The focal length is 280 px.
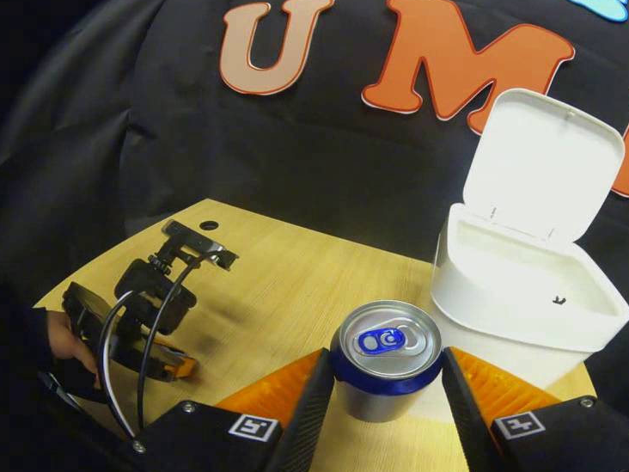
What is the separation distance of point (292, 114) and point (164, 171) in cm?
40.6

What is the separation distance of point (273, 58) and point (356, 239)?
1.724 feet

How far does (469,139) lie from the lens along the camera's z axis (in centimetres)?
41.2

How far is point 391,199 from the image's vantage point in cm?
56.5

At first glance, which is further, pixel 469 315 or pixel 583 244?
pixel 583 244

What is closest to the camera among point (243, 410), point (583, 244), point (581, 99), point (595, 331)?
point (243, 410)

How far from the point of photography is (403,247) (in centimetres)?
63.1

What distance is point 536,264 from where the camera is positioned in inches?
11.22

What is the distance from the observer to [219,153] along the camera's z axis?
678 mm

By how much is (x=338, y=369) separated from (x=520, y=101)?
338 millimetres

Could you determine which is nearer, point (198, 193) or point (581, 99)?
point (581, 99)

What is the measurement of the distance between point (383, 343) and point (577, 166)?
325 millimetres

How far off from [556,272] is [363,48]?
53.5 centimetres

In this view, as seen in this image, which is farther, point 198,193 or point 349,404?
point 198,193

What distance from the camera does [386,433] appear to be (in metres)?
0.255

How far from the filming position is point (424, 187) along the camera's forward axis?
0.515 metres

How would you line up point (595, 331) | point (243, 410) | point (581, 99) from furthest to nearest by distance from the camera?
1. point (581, 99)
2. point (595, 331)
3. point (243, 410)

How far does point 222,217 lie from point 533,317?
2.313 feet

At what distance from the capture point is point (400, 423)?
269 mm

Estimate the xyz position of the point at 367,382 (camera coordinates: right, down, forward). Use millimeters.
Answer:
(20, 75, 106)

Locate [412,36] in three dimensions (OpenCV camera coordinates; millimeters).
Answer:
(139, -396, 335)

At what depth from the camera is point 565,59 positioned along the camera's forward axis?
22.0cm

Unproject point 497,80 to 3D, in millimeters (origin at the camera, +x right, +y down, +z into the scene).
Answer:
(288, -310, 318)
